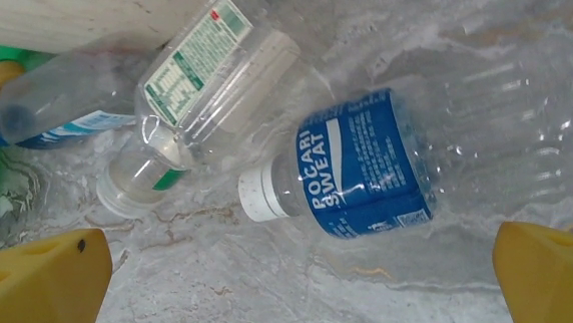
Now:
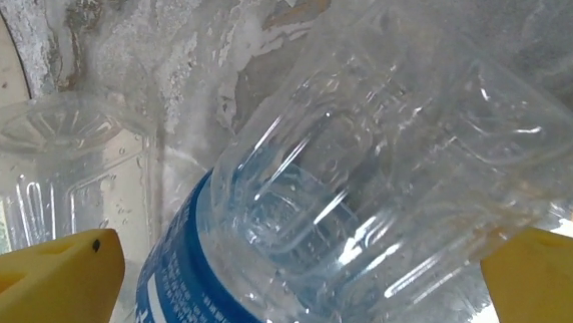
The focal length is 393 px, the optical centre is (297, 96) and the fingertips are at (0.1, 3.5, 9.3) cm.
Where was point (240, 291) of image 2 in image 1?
[409, 143]
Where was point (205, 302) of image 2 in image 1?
[386, 141]
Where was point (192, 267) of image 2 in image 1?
[391, 119]
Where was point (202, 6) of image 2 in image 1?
[405, 0]
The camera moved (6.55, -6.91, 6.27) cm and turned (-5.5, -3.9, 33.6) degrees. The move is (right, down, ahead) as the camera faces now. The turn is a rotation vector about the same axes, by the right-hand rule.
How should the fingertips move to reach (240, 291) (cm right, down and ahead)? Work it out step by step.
In image 1: (409, 143)
Lens distortion: small
Without the rotation = (409, 143) rotated by (5.5, 3.9, -33.6) degrees = (434, 29)
Parallax in y = 29 − 291 = -262 px
Pixels from centre = 29 − 96 = -67 px
Depth = (focal length × move down − pixels from centre × move ahead) / parallax = (393 × (-6.91) − (-67) × 6.27) / (-262) = (-2715.63 − (-420.09)) / (-262) = -2295.54 / (-262) = 8.8 cm
Right of the camera = (x − centre x) × depth / focal length = (240 − 297) × 8.8 / 393 = -1.3 cm
Down from the camera = (y − centre y) × depth / focal length = (291 − 96) × 8.8 / 393 = 4.4 cm
From the fingertips = (right, down, depth) − fingertips = (-1.3, 4.4, 8.8) − (0.1, 3.5, 9.3) = (-1.4, 0.9, -0.5) cm
If I closed now, would that point be between the fingertips? yes
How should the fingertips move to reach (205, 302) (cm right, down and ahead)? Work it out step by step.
In image 1: (386, 141)
Lens distortion: small
Without the rotation = (386, 141) rotated by (5.5, 3.9, -33.6) degrees = (413, 40)
Parallax in y = 40 − 302 = -262 px
Pixels from centre = 40 − 96 = -56 px
Depth = (focal length × move down − pixels from centre × move ahead) / parallax = (393 × (-6.91) − (-56) × 6.27) / (-262) = (-2715.63 − (-351.12)) / (-262) = -2364.51 / (-262) = 9.0 cm
Right of the camera = (x − centre x) × depth / focal length = (205 − 297) × 9.0 / 393 = -2.1 cm
Down from the camera = (y − centre y) × depth / focal length = (302 − 96) × 9.0 / 393 = 4.7 cm
From the fingertips = (right, down, depth) − fingertips = (-2.1, 4.7, 9.0) − (0.1, 3.5, 9.3) = (-2.2, 1.2, -0.3) cm
If I closed now, would that point be between the fingertips? maybe
